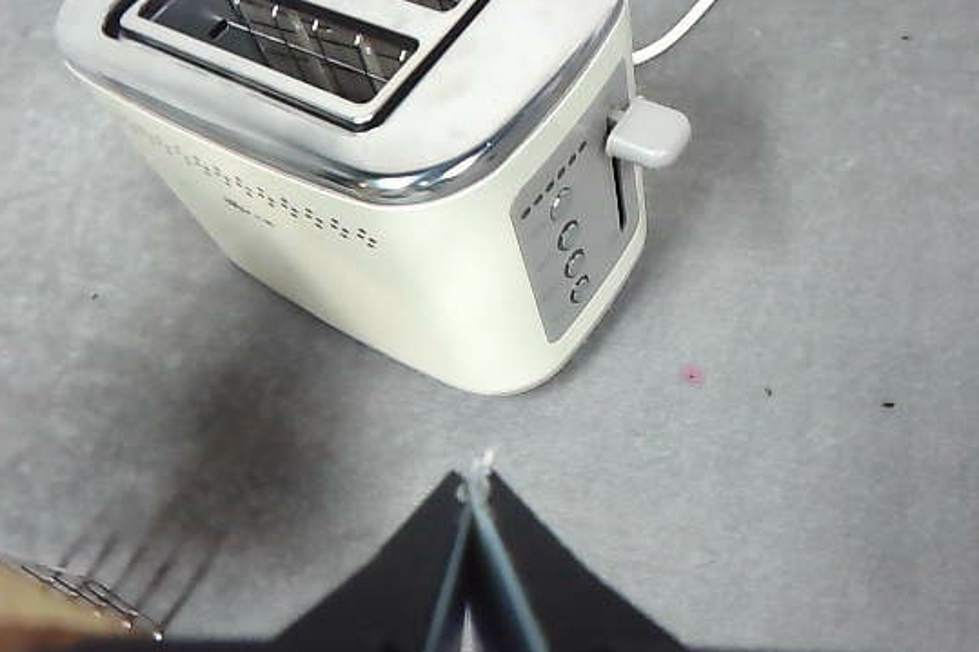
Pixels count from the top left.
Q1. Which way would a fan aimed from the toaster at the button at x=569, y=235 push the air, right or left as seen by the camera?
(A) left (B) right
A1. B

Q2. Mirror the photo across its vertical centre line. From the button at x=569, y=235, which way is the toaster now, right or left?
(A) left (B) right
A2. B

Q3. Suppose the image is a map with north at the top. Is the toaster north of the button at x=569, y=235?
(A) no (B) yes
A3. B

